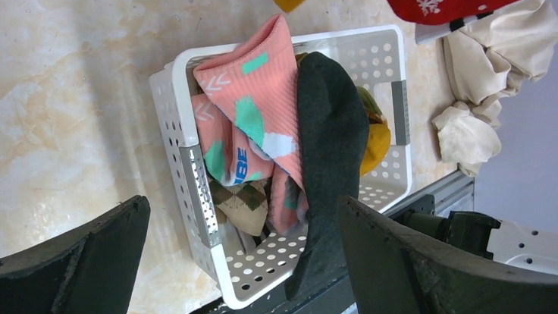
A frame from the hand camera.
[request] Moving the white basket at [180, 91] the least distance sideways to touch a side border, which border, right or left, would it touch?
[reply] left
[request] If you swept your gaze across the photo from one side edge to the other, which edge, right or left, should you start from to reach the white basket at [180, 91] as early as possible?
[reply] left
